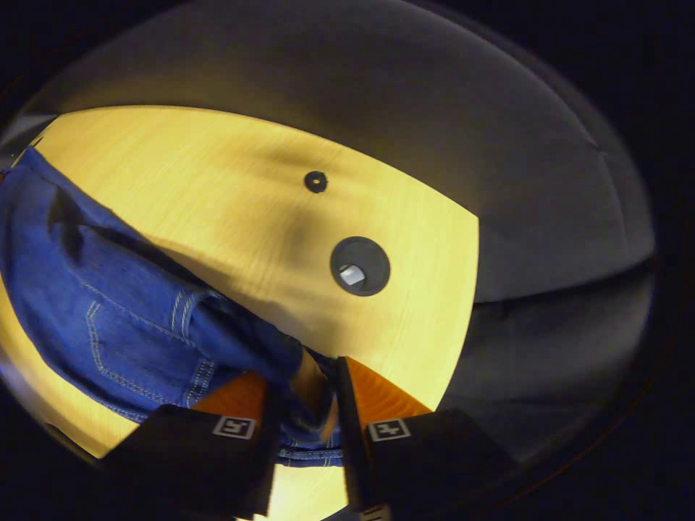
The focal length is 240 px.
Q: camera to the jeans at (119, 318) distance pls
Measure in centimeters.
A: 10.7 centimeters
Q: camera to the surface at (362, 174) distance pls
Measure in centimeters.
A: 23.5 centimeters
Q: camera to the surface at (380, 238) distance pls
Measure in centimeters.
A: 21.8 centimeters
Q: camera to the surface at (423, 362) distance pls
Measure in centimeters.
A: 19.5 centimeters
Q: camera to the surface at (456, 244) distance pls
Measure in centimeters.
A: 25.1 centimeters
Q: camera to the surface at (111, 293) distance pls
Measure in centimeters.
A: 10.3 centimeters
